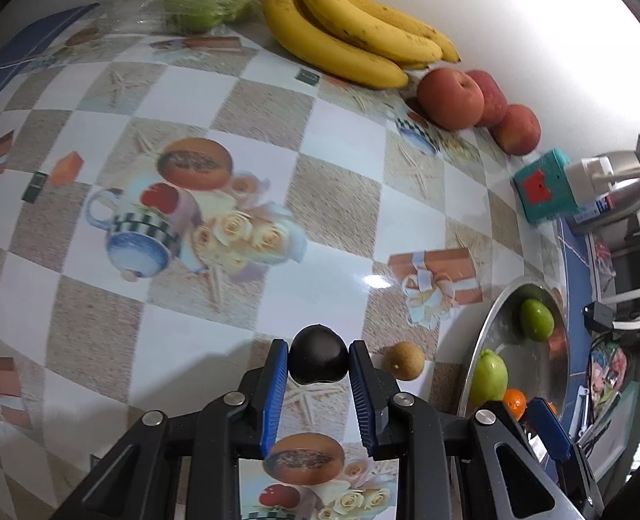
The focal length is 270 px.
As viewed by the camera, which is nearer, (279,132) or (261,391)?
(261,391)

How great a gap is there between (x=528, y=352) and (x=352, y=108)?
310 mm

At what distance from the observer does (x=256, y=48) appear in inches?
7.86

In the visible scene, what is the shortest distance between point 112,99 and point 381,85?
23.8 centimetres

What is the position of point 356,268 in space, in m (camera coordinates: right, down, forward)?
(0.023, 0.006, 0.176)

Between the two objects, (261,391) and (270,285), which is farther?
(270,285)

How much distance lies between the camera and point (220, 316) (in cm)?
14.2

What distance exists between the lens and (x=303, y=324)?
0.157 metres

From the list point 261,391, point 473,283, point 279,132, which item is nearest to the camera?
point 261,391

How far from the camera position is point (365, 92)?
0.226 meters

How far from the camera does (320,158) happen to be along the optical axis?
0.186 metres

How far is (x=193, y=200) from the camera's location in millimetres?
151

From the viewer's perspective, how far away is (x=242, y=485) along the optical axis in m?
0.117

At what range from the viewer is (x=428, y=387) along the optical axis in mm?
175

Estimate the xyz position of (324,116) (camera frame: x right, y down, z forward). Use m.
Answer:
(0.004, -0.114, 0.196)

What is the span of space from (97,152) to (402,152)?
0.241 m

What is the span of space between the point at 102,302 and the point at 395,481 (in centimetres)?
23.2

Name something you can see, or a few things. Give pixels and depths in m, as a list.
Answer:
- metal bowl (478, 344): 0.159 m
- tablecloth (332, 158): 0.189 m
- small brown fruit (405, 359): 0.150 m
- dark round fruit (319, 359): 0.112 m
